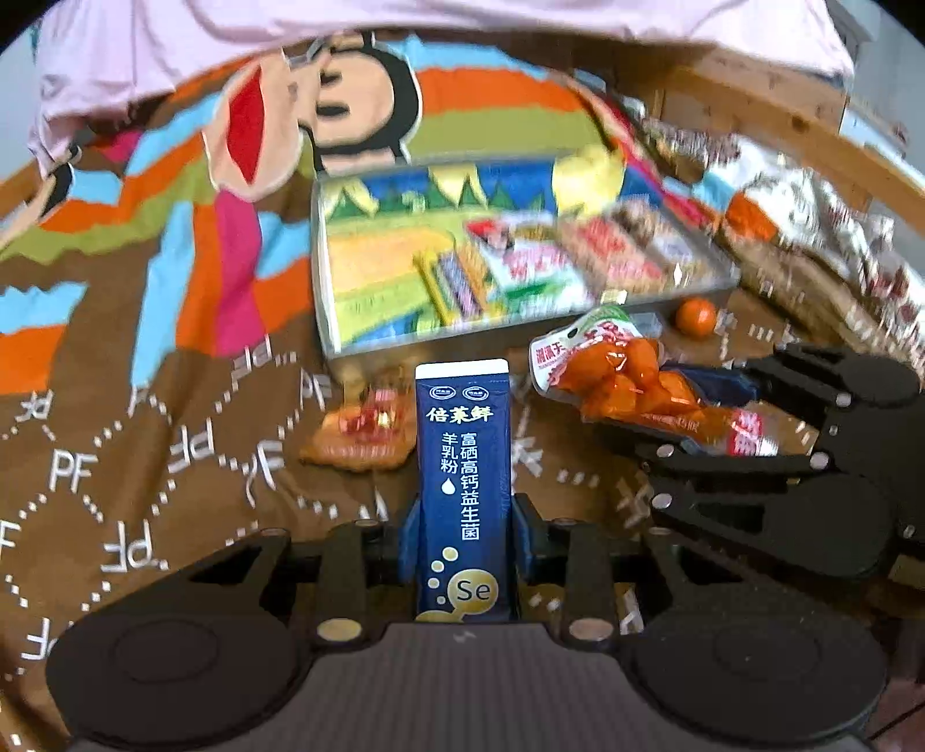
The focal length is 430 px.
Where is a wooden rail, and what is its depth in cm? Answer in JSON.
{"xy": [752, 87], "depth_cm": 40.7}
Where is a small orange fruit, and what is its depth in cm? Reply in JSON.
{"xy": [695, 317], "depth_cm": 28.8}
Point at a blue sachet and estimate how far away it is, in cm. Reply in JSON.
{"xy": [463, 463], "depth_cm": 13.3}
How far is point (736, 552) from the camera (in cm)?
9.7
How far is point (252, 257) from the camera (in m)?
0.293
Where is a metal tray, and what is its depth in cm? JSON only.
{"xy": [325, 323], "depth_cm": 26.9}
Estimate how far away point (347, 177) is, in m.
0.382
